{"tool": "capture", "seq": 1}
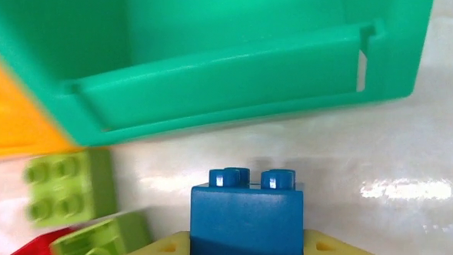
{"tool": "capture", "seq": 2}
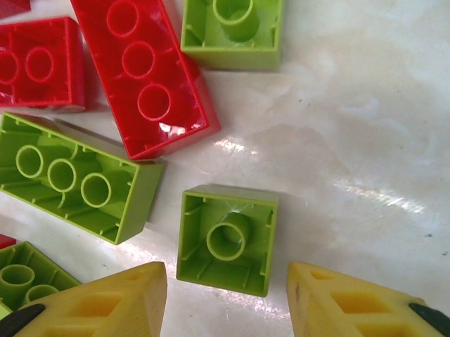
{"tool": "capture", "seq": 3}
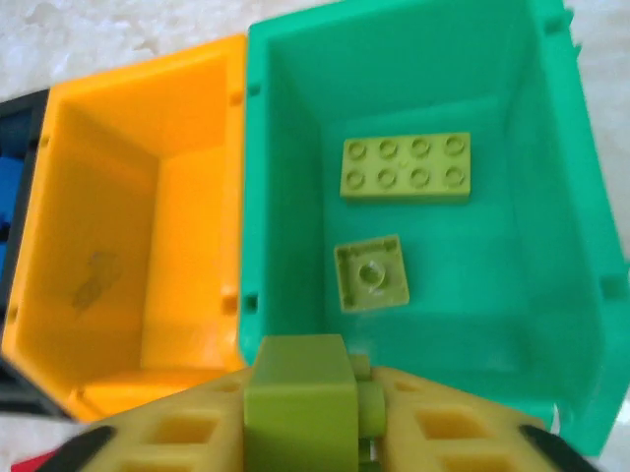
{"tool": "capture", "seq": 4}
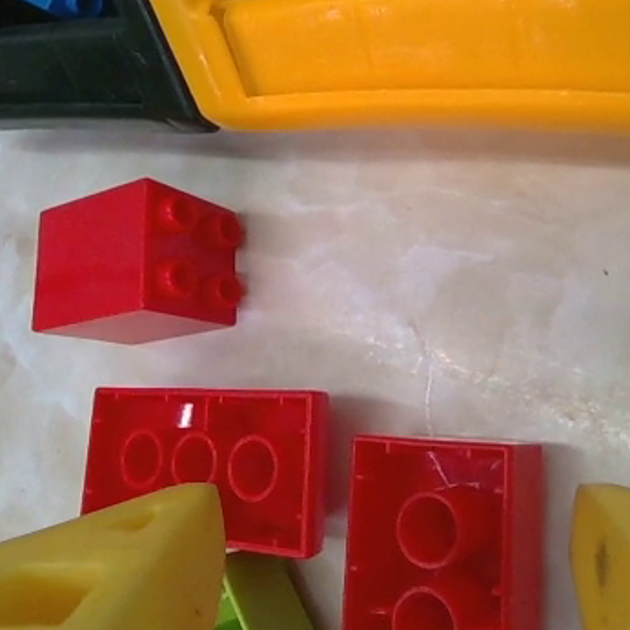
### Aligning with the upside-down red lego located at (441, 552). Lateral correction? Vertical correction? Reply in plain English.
8 millimetres to the right and 30 millimetres down.

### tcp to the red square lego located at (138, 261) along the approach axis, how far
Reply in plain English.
77 millimetres ahead.

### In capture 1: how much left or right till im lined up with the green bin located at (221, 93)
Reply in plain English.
It comes to 5 millimetres to the left.

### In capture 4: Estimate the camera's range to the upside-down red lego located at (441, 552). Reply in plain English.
I'd say 125 millimetres.

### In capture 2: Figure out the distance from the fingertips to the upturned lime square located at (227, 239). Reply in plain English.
About 16 millimetres straight-line.

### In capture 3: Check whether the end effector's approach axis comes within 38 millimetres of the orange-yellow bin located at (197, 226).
nope

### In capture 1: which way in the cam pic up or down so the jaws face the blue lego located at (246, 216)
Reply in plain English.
Up.

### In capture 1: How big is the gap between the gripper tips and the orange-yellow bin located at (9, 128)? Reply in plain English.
I estimate 99 millimetres.

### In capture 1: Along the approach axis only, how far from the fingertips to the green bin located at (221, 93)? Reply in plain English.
Approx. 26 millimetres.

